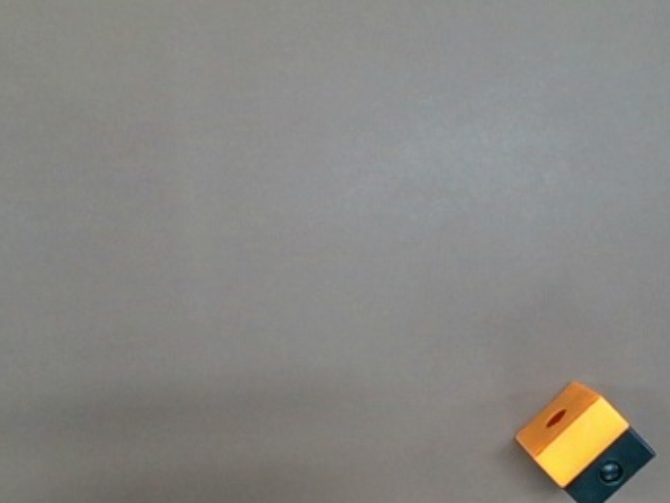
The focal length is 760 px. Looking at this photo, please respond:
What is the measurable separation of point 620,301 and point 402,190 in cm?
21.1

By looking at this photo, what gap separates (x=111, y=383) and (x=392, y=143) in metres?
0.319

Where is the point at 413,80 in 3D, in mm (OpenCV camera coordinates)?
(66, -141, 649)

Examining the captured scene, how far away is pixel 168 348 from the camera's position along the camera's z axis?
654mm

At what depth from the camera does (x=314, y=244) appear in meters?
0.651

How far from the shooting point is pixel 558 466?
1.869ft

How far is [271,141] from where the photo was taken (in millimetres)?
651

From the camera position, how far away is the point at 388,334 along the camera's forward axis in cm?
64.9

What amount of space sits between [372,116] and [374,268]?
12.7 cm

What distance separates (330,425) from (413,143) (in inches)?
9.96

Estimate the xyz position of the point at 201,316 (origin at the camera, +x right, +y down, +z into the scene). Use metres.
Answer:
(-0.115, 0.057, 0.653)

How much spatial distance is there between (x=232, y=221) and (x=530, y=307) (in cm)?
26.6

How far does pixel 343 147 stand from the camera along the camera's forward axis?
0.650 metres

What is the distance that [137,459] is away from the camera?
654 mm

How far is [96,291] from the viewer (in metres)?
0.655

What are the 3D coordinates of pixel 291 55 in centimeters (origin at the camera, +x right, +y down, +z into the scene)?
(-3.6, -16.1, 65.0)

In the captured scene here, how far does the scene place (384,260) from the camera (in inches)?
25.57

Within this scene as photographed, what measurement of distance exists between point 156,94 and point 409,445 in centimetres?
37.0
